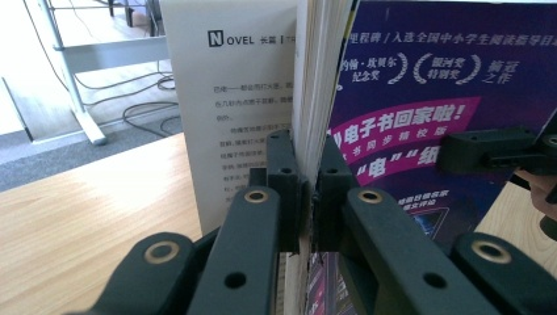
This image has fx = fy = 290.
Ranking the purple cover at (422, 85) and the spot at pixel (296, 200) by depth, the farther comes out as the purple cover at (422, 85).
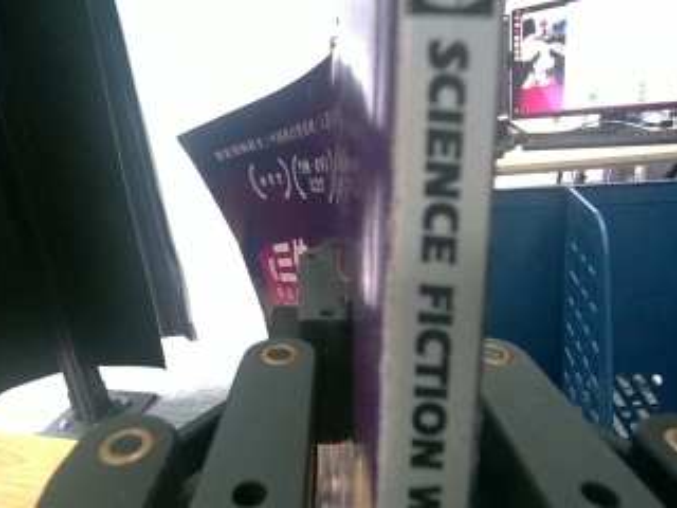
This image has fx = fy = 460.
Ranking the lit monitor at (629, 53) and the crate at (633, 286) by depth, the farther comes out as the lit monitor.
